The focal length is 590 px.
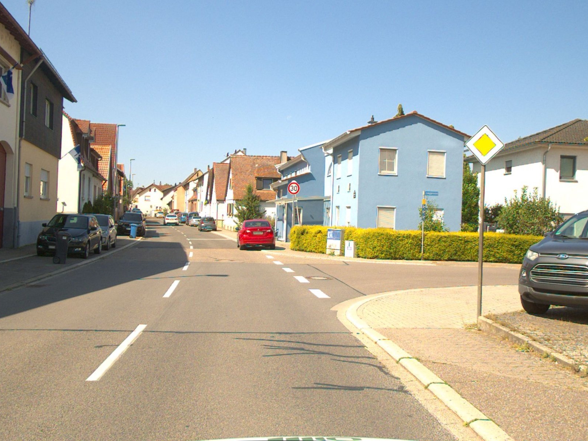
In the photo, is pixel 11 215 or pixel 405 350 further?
pixel 11 215

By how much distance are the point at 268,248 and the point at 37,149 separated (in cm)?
1176

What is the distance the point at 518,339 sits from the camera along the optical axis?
750 centimetres

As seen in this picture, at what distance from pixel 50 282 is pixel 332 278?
714cm

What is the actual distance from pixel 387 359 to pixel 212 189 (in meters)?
73.3

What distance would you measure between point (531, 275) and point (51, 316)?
7.27m

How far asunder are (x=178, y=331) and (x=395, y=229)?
73.6 ft

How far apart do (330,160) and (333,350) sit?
1243 inches

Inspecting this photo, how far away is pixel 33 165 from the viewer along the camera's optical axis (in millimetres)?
25440

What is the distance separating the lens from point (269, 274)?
16.7 meters

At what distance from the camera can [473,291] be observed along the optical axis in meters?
14.4

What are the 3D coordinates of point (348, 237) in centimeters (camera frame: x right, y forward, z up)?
(233, 2550, -72)

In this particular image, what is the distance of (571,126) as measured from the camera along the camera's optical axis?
34.7 m

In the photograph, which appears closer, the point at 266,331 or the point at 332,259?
the point at 266,331

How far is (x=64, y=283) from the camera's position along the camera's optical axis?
13447 mm

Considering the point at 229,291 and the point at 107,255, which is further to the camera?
the point at 107,255

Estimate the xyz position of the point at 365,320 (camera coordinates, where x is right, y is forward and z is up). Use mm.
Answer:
(1088, 9133, -1462)

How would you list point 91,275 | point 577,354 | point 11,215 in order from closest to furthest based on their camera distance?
point 577,354, point 91,275, point 11,215

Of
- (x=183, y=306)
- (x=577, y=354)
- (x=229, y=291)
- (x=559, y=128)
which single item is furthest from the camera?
(x=559, y=128)

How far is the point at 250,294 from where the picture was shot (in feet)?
40.5

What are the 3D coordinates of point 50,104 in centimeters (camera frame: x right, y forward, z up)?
(-1216, 2941, 554)

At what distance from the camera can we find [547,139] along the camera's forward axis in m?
31.3

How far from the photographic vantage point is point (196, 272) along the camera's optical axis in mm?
16724
